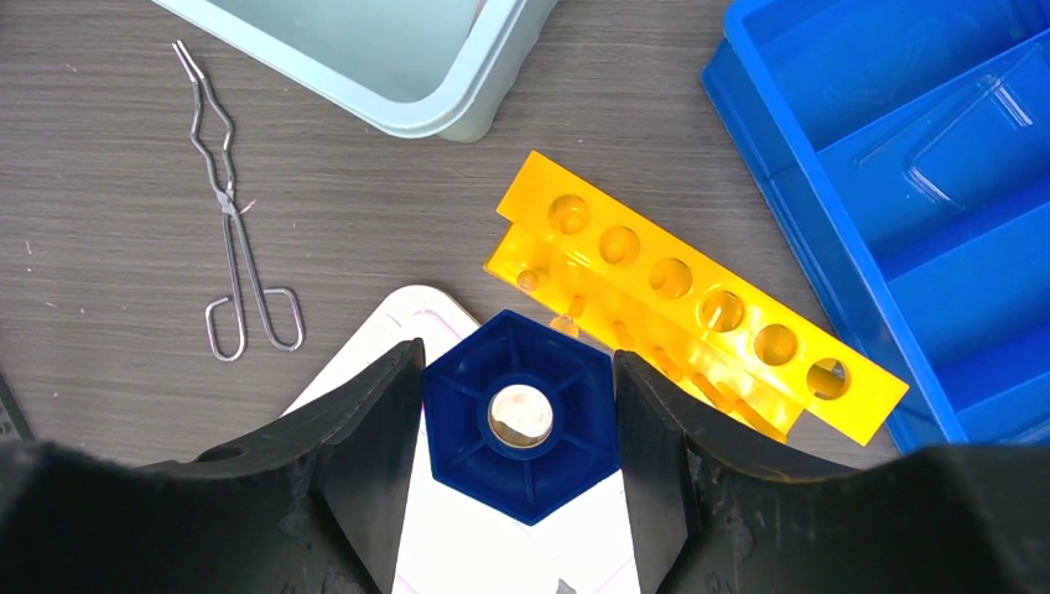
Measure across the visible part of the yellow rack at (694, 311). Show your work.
Actual size ≈ 22.7 cm
Edges: (497, 208), (869, 439)
Size in pixels = √((869 − 497)² + (439 − 208)²) = 438 px
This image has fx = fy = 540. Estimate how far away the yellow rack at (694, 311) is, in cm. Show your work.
Depth = focal length × actual size / size in pixels = 540 × 22.7 / 438 = 28.0 cm
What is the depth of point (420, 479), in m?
0.393
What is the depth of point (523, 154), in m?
0.377
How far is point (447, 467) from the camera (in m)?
0.143
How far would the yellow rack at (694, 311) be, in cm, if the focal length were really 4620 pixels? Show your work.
Depth = focal length × actual size / size in pixels = 4620 × 22.7 / 438 = 239.4 cm
